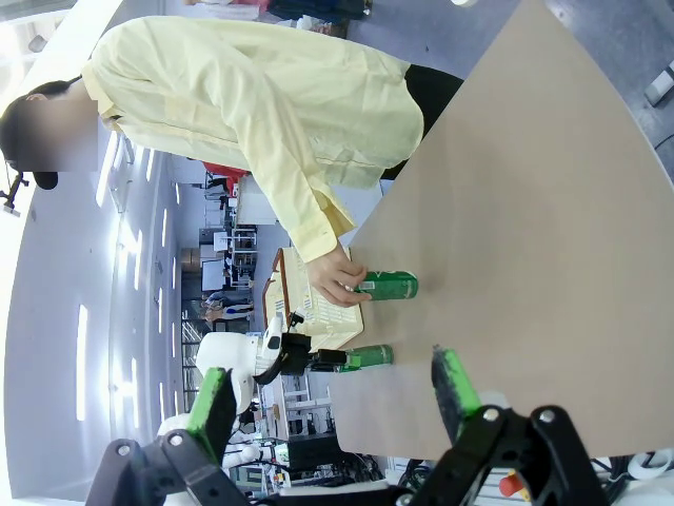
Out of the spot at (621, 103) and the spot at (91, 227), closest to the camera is the spot at (621, 103).
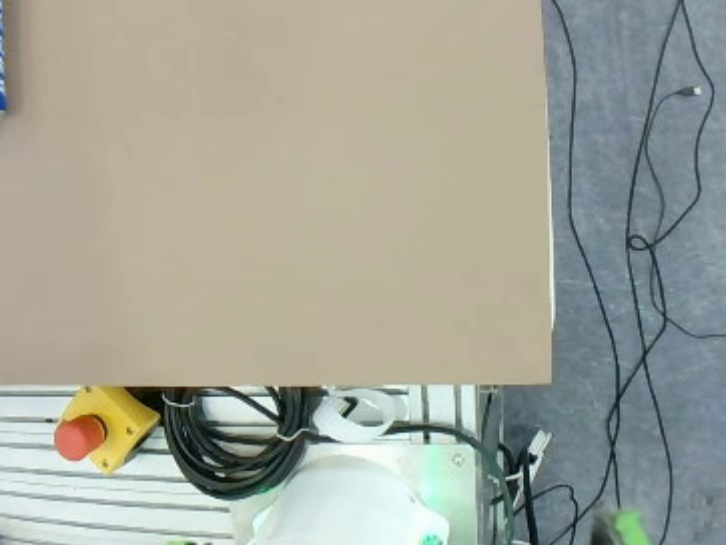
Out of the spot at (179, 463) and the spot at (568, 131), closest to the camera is the spot at (179, 463).
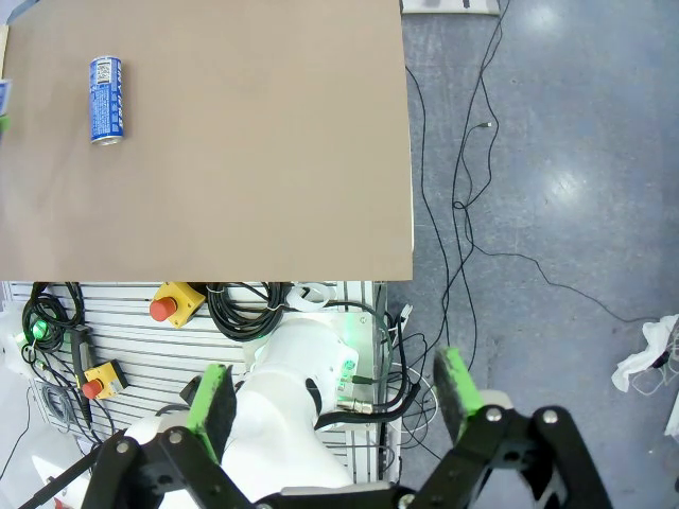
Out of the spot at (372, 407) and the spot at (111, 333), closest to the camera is the spot at (372, 407).
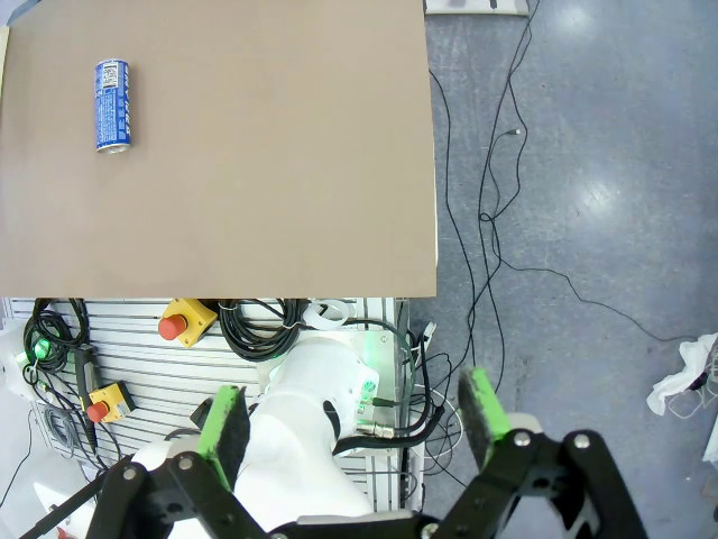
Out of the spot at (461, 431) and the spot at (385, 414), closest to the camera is the spot at (385, 414).
